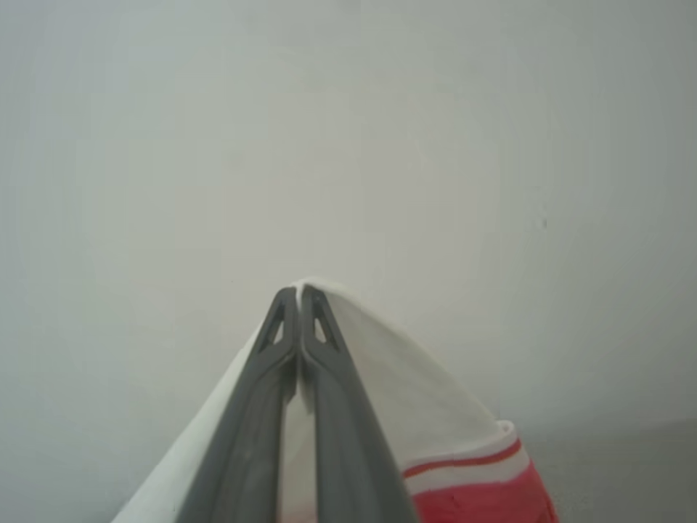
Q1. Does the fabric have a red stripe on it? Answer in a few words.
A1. Yes, it does

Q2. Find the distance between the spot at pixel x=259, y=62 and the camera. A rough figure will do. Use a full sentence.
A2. From the viewpoint of this photo, the spot at pixel x=259, y=62 is 41 centimetres away.

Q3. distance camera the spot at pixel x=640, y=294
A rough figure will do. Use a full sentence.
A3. Relative to the camera, the spot at pixel x=640, y=294 sits at a depth of 45 centimetres.

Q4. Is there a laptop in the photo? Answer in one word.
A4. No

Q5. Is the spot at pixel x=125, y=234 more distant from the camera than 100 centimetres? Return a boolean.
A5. False

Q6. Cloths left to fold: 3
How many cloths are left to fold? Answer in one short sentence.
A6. There are 3 cloths left to fold.

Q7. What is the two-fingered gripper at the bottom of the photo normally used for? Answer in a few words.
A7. Gripping and picking up things

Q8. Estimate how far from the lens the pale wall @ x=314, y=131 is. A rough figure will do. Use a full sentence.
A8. From the lens, the pale wall @ x=314, y=131 is about 43 centimetres away.

